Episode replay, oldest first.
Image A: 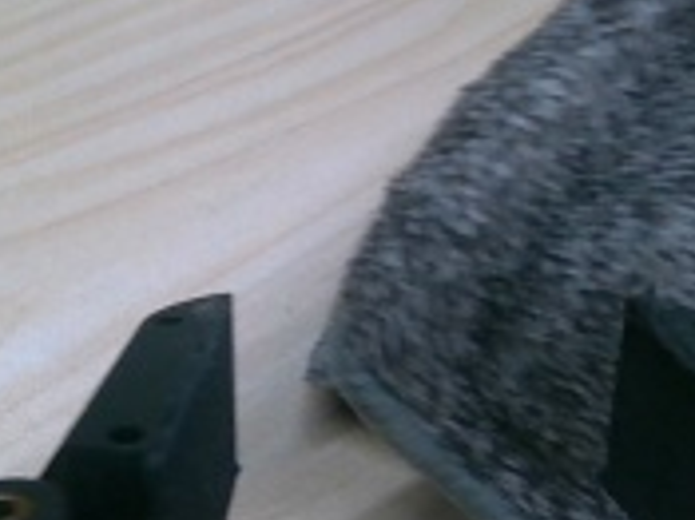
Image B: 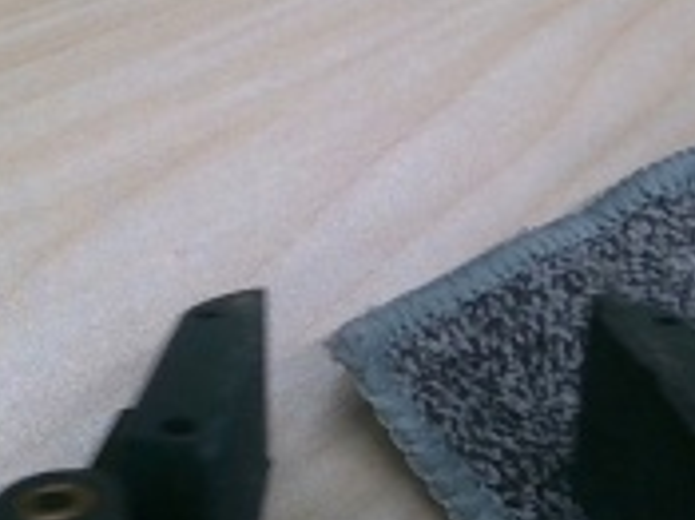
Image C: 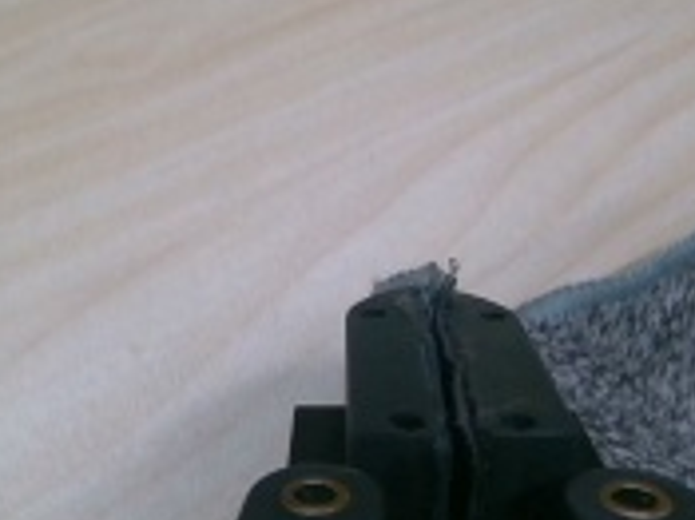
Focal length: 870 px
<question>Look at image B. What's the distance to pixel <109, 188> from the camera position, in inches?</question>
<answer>about 5.1 inches</answer>
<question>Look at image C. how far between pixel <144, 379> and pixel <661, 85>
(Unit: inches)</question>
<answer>about 5.1 inches</answer>
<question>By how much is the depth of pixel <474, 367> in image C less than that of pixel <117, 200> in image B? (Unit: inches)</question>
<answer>1.4 inches</answer>
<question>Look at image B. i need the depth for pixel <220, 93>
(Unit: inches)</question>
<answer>about 5.5 inches</answer>
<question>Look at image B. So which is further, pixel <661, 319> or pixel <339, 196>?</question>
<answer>pixel <339, 196></answer>
